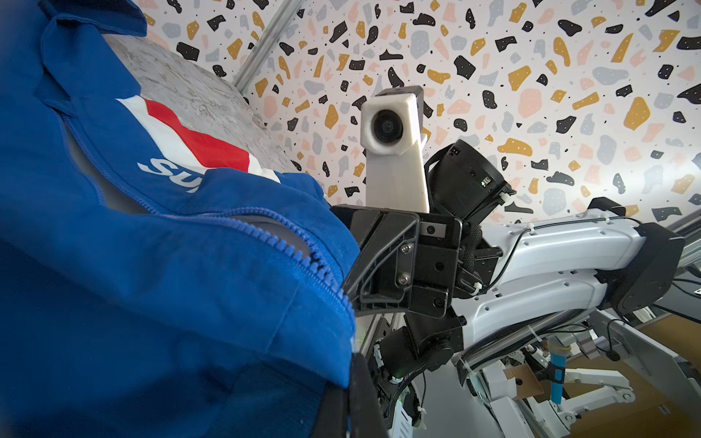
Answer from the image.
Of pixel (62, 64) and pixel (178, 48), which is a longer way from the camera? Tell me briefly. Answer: Pixel (178, 48), I'd say.
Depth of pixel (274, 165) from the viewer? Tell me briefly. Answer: Somewhere near 59 centimeters.
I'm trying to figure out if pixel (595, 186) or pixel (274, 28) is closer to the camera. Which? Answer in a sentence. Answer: Pixel (595, 186) is nearer.
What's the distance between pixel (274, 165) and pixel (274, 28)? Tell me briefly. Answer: 41 centimeters
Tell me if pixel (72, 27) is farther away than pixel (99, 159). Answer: Yes.
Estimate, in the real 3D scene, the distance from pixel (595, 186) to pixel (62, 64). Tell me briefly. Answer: Roughly 94 centimeters in a straight line.
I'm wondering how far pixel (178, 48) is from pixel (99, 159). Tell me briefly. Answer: roughly 54 centimeters
